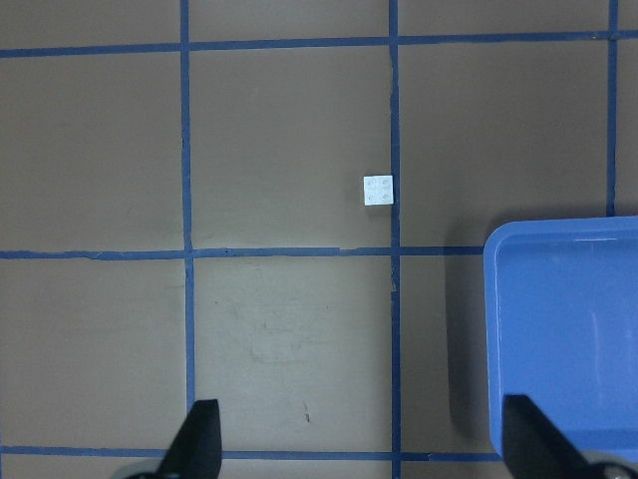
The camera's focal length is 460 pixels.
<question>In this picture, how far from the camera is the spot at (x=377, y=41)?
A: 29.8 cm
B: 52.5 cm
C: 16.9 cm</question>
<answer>B</answer>
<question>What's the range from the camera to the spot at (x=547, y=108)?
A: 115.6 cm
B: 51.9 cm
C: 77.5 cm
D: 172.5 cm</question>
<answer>B</answer>
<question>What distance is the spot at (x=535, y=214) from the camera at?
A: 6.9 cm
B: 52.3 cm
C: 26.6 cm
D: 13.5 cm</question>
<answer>B</answer>
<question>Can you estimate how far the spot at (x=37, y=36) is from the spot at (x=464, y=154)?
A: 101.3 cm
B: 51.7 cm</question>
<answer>B</answer>
